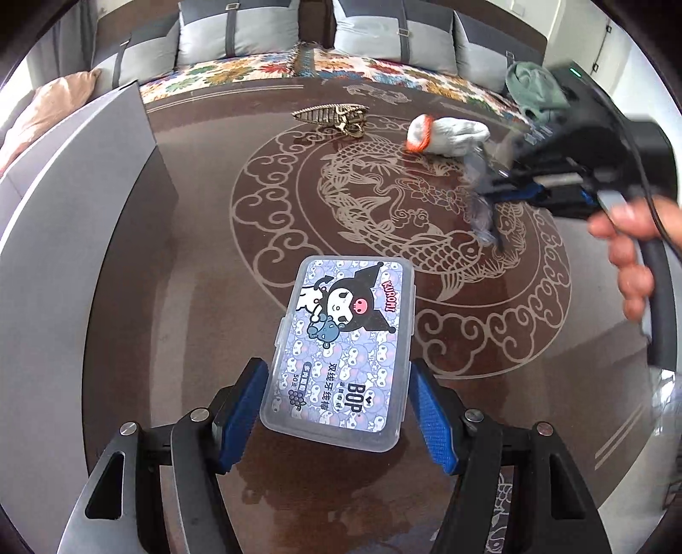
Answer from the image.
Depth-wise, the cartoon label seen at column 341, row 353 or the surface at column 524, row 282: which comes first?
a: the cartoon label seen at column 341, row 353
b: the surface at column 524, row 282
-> a
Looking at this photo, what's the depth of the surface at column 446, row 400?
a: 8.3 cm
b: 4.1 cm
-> a
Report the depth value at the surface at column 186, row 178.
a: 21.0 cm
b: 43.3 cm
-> a
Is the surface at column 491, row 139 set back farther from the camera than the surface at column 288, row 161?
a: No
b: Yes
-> b
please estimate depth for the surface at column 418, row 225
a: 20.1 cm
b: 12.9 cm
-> a
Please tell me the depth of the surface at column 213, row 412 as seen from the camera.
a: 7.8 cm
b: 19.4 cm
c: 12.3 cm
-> a
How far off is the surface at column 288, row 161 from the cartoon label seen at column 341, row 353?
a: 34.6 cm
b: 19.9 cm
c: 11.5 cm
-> b
